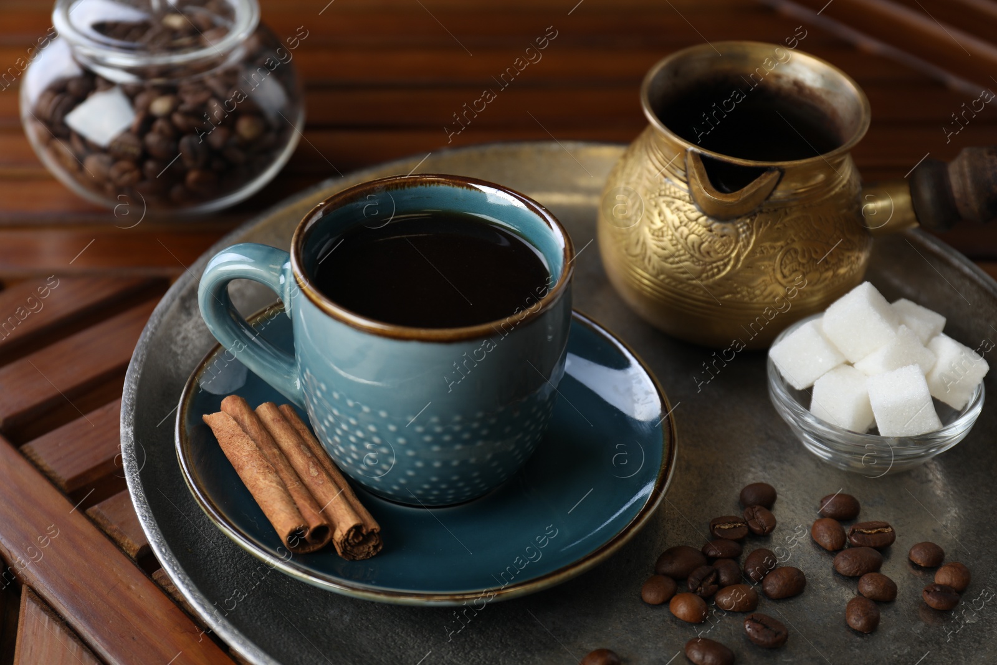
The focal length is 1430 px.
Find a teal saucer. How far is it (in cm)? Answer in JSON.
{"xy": [483, 531], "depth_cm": 39.5}
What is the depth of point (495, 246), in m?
0.40
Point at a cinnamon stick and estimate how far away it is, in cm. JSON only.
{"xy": [324, 483], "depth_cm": 39.8}
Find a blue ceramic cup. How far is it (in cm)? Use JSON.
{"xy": [407, 372], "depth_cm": 36.2}
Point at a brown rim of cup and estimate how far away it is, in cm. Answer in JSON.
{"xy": [419, 331], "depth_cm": 35.5}
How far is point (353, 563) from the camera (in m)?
0.38
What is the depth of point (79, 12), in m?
0.52
